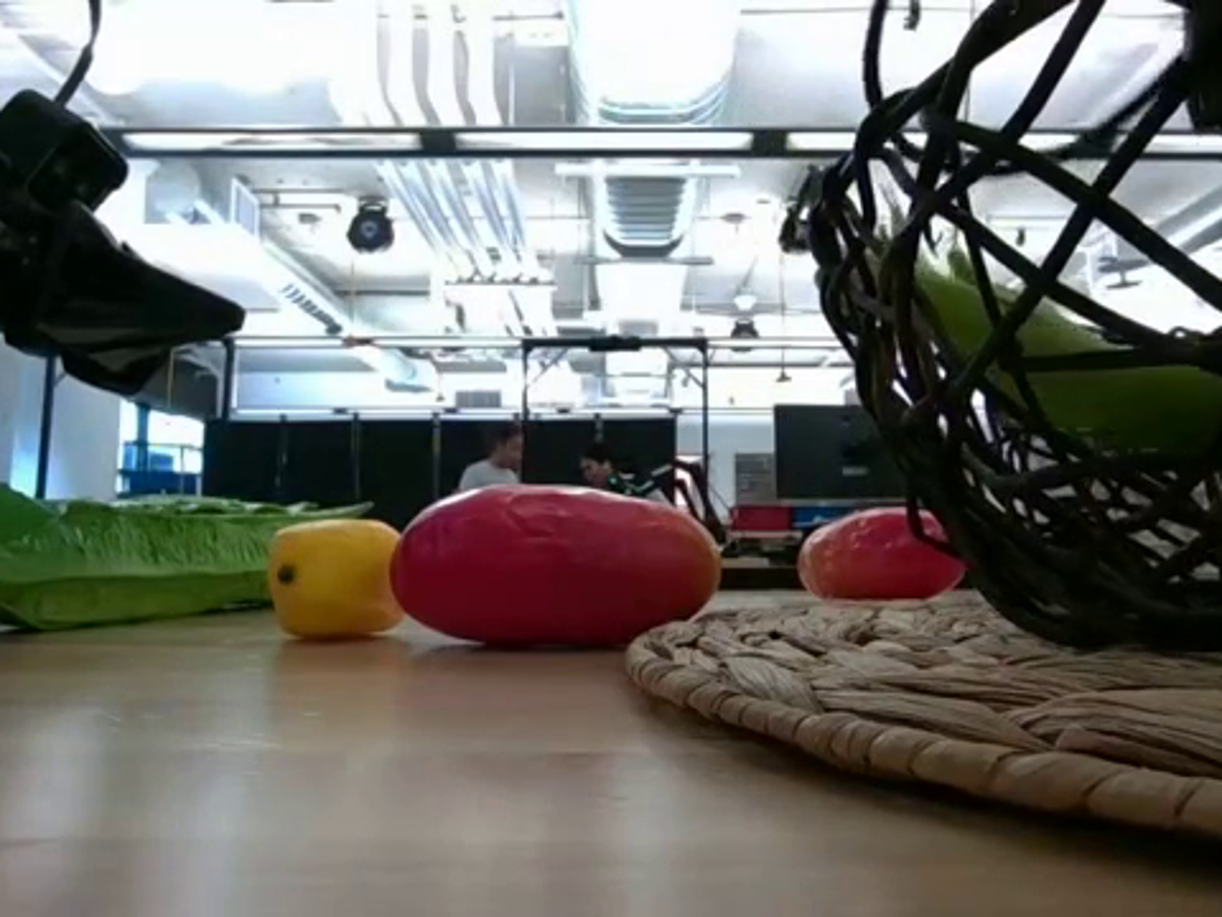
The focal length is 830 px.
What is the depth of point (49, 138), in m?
0.381
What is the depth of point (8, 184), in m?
0.376
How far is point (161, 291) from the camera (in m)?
0.382
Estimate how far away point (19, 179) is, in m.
0.375
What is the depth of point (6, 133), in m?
0.379
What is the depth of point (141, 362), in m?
0.472
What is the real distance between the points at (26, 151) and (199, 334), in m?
0.111
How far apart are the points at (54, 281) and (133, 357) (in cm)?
5.0
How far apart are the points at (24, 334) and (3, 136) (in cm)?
9.0
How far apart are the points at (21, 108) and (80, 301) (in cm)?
9.6
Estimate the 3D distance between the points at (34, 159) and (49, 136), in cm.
1.3
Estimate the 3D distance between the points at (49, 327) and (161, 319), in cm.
4.3
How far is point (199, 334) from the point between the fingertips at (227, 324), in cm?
1.3
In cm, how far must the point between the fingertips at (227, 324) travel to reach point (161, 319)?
2.7
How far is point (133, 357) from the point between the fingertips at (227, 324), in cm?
5.2
